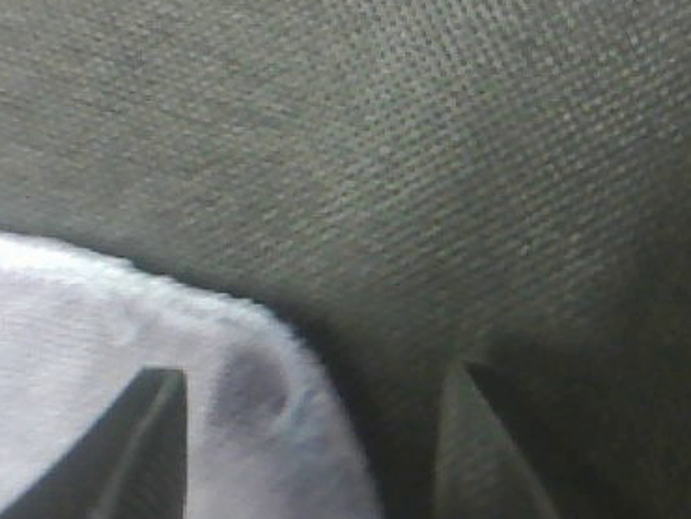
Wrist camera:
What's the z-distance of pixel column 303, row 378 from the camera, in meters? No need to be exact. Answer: 0.14 m
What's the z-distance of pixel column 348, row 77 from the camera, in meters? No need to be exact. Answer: 0.14 m
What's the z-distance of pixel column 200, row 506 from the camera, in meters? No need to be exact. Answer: 0.14 m
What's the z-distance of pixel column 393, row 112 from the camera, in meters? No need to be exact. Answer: 0.14 m
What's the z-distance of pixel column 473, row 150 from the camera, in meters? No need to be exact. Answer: 0.14 m
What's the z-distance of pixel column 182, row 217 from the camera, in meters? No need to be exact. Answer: 0.14 m
